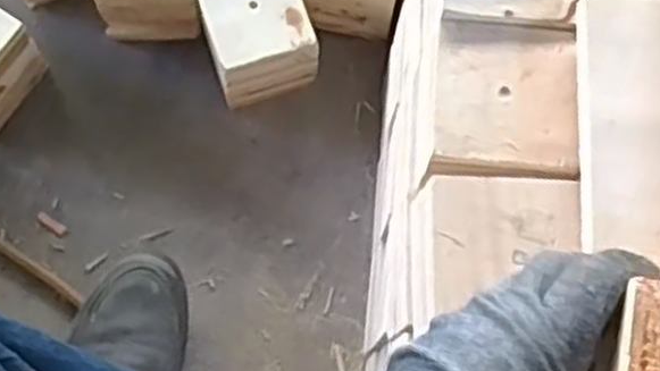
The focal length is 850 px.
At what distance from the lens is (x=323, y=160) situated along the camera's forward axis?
82.4 cm

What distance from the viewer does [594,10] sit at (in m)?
0.514

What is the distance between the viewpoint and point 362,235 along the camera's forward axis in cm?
79.9

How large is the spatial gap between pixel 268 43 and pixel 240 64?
1.23 inches

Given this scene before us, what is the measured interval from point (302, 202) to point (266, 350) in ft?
0.464

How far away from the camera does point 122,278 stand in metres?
0.731

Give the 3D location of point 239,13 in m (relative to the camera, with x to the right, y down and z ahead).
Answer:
(-0.081, -0.154, 0.761)

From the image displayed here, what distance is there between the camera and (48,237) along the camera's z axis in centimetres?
79.5

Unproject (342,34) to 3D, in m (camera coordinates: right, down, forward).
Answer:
(0.012, -0.152, 0.860)

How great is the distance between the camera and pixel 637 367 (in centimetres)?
36.9

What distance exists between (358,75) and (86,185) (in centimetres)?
28.5

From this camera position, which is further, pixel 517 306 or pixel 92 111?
pixel 92 111

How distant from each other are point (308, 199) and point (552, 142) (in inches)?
13.19

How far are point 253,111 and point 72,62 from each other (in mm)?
191

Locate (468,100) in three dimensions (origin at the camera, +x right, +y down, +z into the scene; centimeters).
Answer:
(8.4, -5.2, 52.2)

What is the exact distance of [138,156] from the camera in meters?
0.819

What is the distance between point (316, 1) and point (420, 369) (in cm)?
50.0

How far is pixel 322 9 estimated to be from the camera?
32.13 inches

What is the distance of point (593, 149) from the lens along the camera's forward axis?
48.9 centimetres
